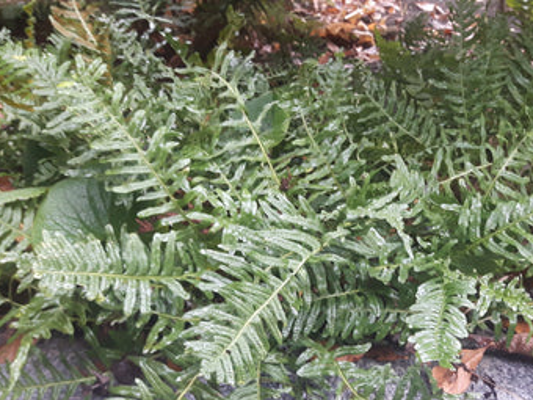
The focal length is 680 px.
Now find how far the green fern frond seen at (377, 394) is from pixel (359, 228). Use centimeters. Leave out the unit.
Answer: 18.2
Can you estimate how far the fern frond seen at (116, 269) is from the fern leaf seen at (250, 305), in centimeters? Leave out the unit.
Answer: 13.6
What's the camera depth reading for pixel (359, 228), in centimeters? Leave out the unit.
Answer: 75.3
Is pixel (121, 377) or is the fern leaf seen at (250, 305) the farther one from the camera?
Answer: pixel (121, 377)
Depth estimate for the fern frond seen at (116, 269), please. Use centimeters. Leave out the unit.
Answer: 65.9
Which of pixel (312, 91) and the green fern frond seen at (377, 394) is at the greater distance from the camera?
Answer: pixel (312, 91)
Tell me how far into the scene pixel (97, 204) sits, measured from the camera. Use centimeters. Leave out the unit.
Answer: 79.4
